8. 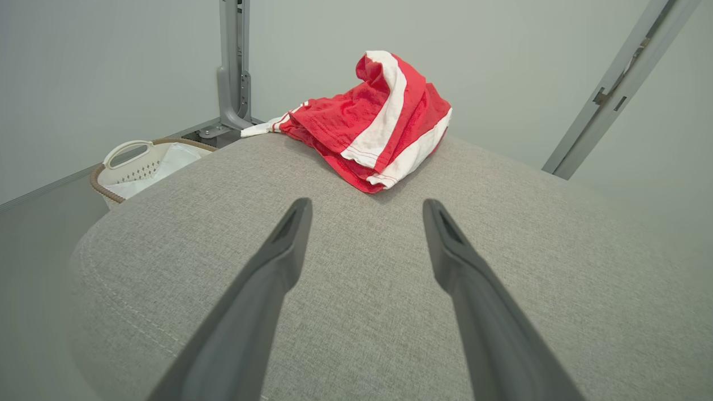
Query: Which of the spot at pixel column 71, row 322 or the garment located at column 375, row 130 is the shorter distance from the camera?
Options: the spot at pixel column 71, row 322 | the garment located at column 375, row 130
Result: the spot at pixel column 71, row 322
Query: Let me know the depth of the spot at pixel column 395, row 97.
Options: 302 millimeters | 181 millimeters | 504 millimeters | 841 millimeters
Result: 302 millimeters
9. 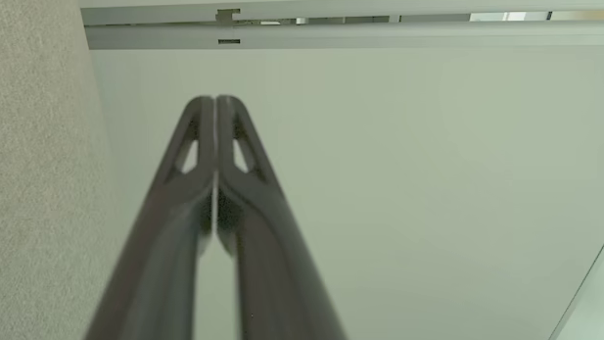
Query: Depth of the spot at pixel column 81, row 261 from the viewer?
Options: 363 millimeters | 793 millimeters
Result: 363 millimeters
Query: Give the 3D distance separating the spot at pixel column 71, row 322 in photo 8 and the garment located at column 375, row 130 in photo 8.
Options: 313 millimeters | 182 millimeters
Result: 313 millimeters
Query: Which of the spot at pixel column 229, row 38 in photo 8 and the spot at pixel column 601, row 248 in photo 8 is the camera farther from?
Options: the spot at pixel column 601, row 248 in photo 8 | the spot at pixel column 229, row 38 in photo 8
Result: the spot at pixel column 229, row 38 in photo 8
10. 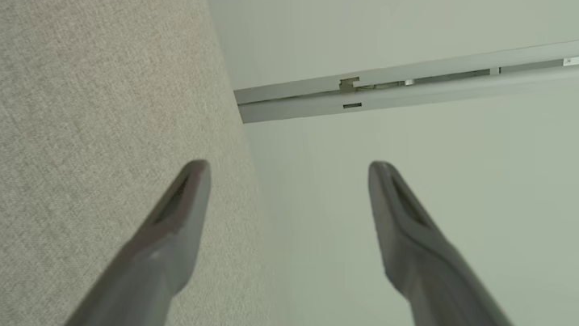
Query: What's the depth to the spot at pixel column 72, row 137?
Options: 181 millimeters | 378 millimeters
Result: 181 millimeters
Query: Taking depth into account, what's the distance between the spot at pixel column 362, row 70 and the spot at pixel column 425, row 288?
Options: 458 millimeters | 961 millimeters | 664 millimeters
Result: 664 millimeters
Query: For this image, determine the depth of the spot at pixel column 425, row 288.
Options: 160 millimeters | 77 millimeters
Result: 77 millimeters
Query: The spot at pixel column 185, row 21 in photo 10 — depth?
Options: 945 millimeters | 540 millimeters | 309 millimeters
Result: 309 millimeters
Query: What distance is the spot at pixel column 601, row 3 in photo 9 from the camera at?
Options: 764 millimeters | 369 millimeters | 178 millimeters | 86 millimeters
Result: 764 millimeters
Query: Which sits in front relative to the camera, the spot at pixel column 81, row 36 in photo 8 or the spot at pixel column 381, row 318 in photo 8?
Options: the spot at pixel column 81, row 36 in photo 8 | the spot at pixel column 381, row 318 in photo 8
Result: the spot at pixel column 381, row 318 in photo 8
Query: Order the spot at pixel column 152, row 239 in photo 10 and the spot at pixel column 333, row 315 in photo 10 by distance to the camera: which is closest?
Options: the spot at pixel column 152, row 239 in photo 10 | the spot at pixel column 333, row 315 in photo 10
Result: the spot at pixel column 152, row 239 in photo 10
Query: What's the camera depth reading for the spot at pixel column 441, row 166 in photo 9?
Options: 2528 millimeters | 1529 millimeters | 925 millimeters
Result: 925 millimeters
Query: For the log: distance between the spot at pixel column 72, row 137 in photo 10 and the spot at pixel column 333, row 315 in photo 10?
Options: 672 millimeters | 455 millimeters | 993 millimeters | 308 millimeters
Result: 993 millimeters
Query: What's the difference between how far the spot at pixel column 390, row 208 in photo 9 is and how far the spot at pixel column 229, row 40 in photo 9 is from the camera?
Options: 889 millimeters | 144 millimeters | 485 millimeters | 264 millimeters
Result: 264 millimeters
